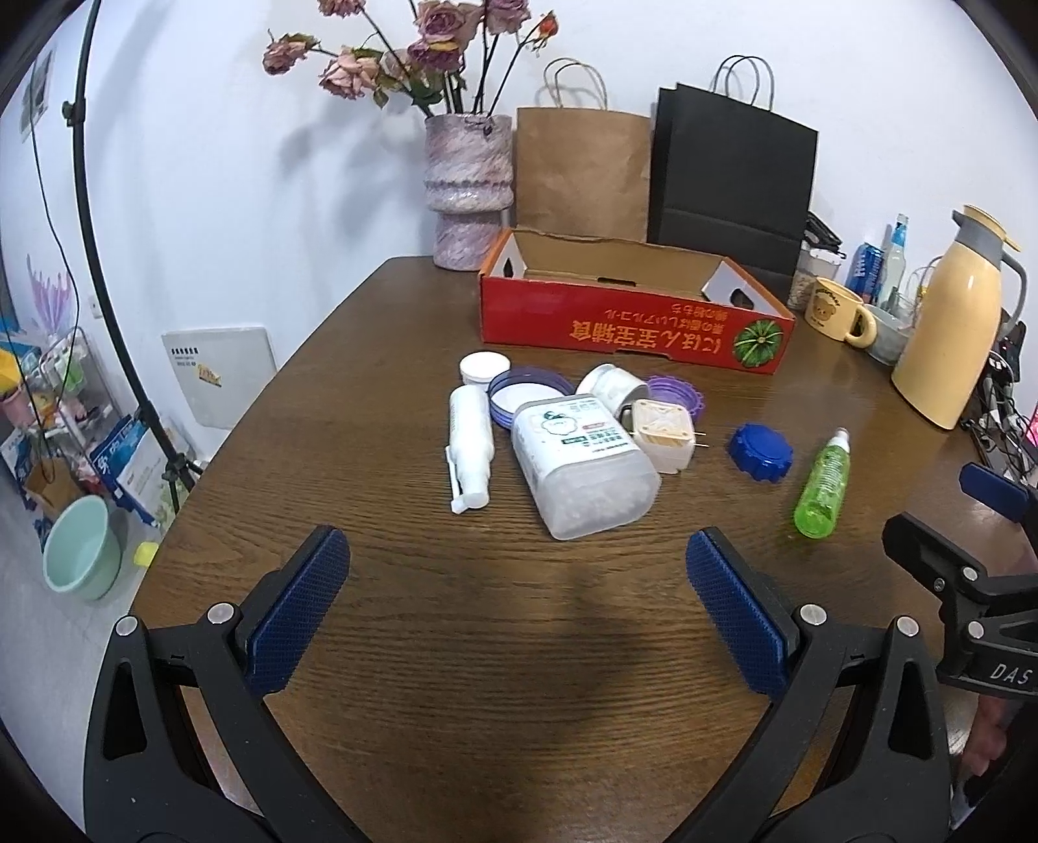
The red cardboard box at 549,291 is staying where it is; to get the white tube bottle at 470,452 there, must it go farther from the camera or closer to it? -> Farther.
Which direction, right or left, would a robot push the blue cap at 758,449 to get it to the white tube bottle at 470,452? -> Left.
Quick one: in the image, is the white tube bottle at 470,452 down or up from the red cardboard box at 549,291? -> Down.
in the image, relative to the green spray bottle at 816,513, is the red cardboard box at 549,291 left or right? -> Left.
Would the white tube bottle at 470,452 turn out narrow enough for fingers spreading to 1 cm? True or false? -> False.
With respect to the image's vertical axis, is the green spray bottle at 816,513 displaced down or up from the red cardboard box at 549,291? -> Down.
On screen, relative to the blue cap at 758,449, is the red cardboard box at 549,291 up or down? -> Up.
